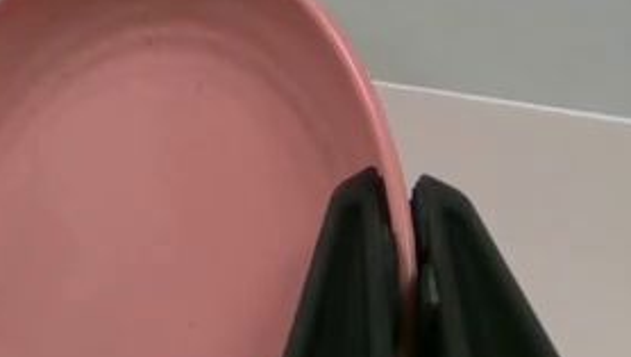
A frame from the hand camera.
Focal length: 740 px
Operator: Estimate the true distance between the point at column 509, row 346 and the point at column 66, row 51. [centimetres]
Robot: A straight line from the point at column 509, row 346 to the point at column 66, row 51 would be 13.3 centimeters long.
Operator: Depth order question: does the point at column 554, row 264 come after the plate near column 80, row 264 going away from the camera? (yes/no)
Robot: Yes
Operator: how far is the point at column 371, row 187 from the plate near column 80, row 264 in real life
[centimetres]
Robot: Between the plate near column 80, row 264 and the point at column 371, row 187, the distance is 8.7 centimeters.
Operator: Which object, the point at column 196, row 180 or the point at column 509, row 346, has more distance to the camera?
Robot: Of the point at column 196, row 180 and the point at column 509, row 346, the more distant from the viewpoint is the point at column 196, row 180.
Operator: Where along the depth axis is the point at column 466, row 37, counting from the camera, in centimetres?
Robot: From the viewpoint of this photo, the point at column 466, row 37 is 79.5 centimeters away.
